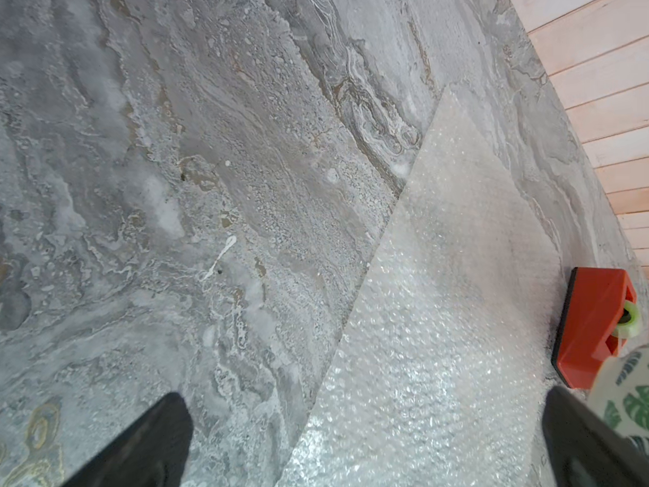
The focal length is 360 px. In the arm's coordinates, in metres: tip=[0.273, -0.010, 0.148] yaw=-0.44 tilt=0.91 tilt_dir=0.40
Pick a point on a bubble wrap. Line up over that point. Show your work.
Bubble wrap: pixel (426, 413)
Going straight down, the gripper lands at: (205, 334)
Error right in the image ≈ 0.183 m
Error up in the image ≈ -0.081 m
Image right, in the arm's axes = (cos(yaw), sin(yaw)) = (cos(-0.44), sin(-0.44)) = (0.905, -0.426)
Image up, in the arm's axes = (-sin(yaw), cos(yaw)) = (0.426, 0.905)
Move = error right * image right + error up * image up = 0.183 * (0.905, -0.426) + (-0.081) * (0.426, 0.905) = (0.131, -0.151) m
Target = tip + move = (0.273, -0.010) + (0.131, -0.151) = (0.404, -0.161) m
Distance to move = sqrt(0.131^2 + (-0.151)^2) = 0.200 m
Already lined up (within 0.02 m)? 0.200 >= 0.02, so no
